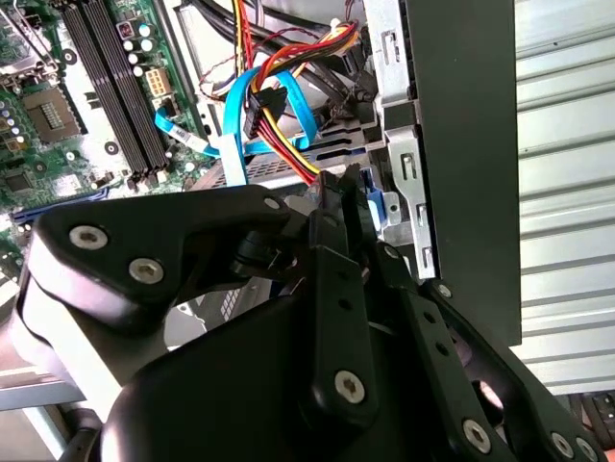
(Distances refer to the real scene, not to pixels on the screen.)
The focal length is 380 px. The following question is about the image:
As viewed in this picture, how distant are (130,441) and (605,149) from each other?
38.9cm

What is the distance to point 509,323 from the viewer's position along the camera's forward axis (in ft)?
0.608

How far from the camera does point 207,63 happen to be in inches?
11.86

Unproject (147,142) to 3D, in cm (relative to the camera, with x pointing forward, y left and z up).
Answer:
(31.6, 13.3, 7.2)

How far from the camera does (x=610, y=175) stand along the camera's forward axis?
1.056ft

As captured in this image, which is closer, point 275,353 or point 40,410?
point 275,353

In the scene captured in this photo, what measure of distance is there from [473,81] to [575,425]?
0.112m

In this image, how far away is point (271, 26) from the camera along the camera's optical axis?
0.927 ft

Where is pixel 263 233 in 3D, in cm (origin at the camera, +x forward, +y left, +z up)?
(10.9, 1.2, -0.1)

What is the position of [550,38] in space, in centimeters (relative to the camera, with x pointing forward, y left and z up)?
(28.0, -18.2, 14.2)

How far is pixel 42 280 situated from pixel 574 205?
1.295ft

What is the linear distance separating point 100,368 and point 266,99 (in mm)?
140

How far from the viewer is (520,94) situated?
0.299 meters

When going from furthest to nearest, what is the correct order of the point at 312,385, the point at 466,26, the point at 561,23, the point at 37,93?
1. the point at 37,93
2. the point at 561,23
3. the point at 466,26
4. the point at 312,385

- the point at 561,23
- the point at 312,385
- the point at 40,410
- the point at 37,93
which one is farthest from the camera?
the point at 40,410

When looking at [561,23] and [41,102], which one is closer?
[561,23]

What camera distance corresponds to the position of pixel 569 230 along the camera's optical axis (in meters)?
0.348

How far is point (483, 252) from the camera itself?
169 mm

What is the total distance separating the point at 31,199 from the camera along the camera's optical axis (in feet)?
1.176

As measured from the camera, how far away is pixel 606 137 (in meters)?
0.308

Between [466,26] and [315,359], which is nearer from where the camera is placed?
[315,359]

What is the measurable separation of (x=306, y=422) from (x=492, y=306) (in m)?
0.149

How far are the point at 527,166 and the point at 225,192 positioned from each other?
308mm
